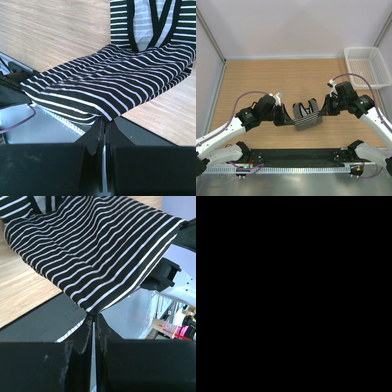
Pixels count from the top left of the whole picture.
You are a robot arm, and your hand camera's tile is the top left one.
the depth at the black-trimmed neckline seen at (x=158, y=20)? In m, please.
0.252 m, roughly.
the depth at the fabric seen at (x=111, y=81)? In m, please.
0.171 m, roughly.
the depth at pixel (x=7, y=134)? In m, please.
0.838 m, roughly.
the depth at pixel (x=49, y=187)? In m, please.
0.030 m, roughly.
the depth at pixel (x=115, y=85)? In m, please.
0.164 m, roughly.
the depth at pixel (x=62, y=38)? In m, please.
0.406 m, roughly.
